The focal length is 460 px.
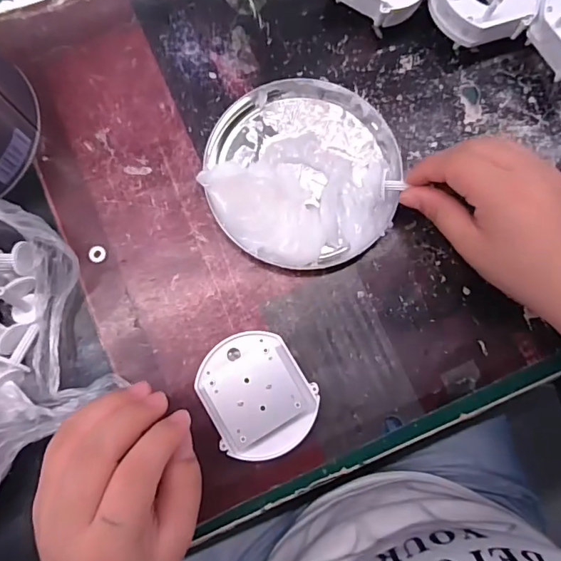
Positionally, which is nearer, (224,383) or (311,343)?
(224,383)

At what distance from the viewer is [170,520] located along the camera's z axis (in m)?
0.22

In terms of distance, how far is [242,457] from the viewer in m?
0.26

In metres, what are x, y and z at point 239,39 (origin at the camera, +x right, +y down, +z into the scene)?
(-0.030, -0.173, 0.331)

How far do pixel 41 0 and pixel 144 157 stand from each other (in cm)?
14.3

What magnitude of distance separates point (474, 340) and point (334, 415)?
0.342 ft

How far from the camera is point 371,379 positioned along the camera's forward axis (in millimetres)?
296

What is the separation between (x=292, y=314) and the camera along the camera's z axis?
0.991 ft

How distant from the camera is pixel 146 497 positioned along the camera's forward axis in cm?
20.4

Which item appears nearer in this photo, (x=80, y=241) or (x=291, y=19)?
(x=80, y=241)

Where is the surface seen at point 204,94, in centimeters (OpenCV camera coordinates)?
(-5.3, -13.0, 32.3)

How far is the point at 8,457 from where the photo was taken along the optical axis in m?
0.26

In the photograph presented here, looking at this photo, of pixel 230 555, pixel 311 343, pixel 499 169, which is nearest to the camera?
pixel 499 169

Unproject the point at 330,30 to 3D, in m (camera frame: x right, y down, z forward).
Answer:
(0.036, -0.182, 0.335)

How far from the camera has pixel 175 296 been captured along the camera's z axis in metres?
0.30

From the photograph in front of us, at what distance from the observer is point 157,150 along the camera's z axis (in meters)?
0.32

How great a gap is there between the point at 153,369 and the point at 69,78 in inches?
8.26

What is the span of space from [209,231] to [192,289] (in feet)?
0.13

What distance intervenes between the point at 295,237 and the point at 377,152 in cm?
8.7

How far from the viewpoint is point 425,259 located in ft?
1.02

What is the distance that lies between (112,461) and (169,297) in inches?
4.69

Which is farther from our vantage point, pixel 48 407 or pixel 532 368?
pixel 532 368

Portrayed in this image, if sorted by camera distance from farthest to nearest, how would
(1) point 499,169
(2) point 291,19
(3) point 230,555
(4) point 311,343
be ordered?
1. (3) point 230,555
2. (2) point 291,19
3. (4) point 311,343
4. (1) point 499,169
